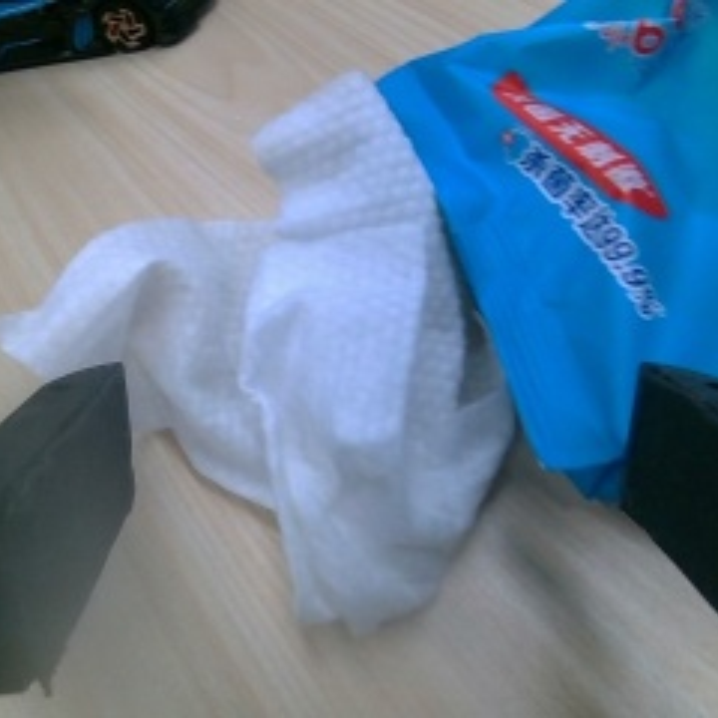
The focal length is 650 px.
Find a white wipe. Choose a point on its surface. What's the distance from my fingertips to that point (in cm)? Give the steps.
Where the fingertips would meet: pixel (370, 396), depth ≈ 11.2 cm
White wipe: pixel (345, 405), depth ≈ 12.1 cm
Ahead = object depth − fingertip depth = 12.1 − 11.2 = 0.9 cm
Right of the fingertips ≈ -0.4 cm
Down from the fingertips ≈ 0.2 cm
Distance = √(ahead² + right² + down²) = √(0.9² + (-0.4)² + 0.2²) = 1.0 cm
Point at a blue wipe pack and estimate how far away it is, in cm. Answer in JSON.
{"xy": [644, 192], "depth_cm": 12.2}
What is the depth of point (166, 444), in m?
0.168
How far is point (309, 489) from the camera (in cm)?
12.9
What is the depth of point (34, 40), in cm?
26.9
